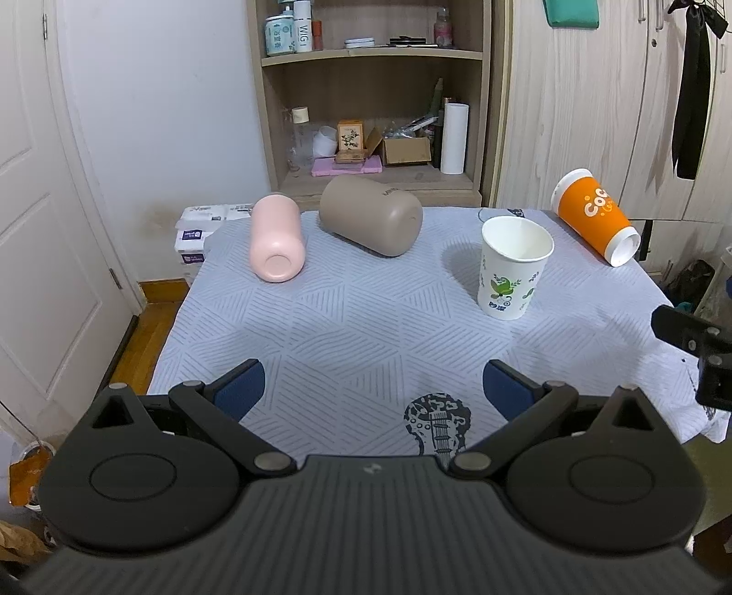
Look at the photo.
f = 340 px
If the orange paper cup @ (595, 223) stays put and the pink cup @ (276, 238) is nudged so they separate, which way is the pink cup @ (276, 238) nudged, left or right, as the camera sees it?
left
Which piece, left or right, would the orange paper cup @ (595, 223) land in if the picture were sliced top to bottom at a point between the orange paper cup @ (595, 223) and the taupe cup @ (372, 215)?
right
